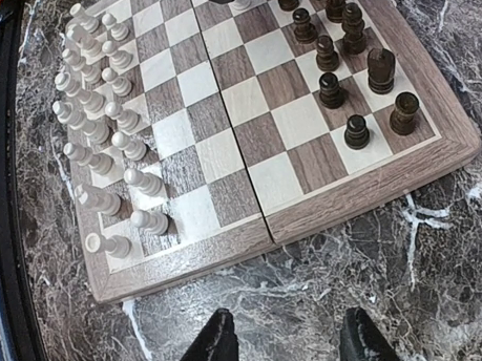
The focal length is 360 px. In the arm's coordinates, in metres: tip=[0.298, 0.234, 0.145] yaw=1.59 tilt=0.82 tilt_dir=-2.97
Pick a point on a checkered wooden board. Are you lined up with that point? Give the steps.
Checkered wooden board: pixel (256, 165)
Spot straight below the gripper: (323, 295)
Error right in the image ≈ -0.038 m
Error up in the image ≈ 0.083 m
Image right, in the arm's axes = (cos(yaw), sin(yaw)) = (cos(1.59), sin(1.59)) = (-0.019, 1.000)
Image up, in the arm's axes = (-sin(yaw), cos(yaw)) = (-1.000, -0.019)
Move = error right · image right + error up · image up = -0.038 · (-0.019, 1.000) + 0.083 · (-1.000, -0.019) = (-0.082, -0.040) m
Goal = tip + move = (0.298, 0.234) + (-0.082, -0.040) = (0.216, 0.194) m
Distance to move = √((-0.082)² + (-0.040)²) = 0.091 m
Lined up (within 0.02 m)? 0.091 ≥ 0.02, so no
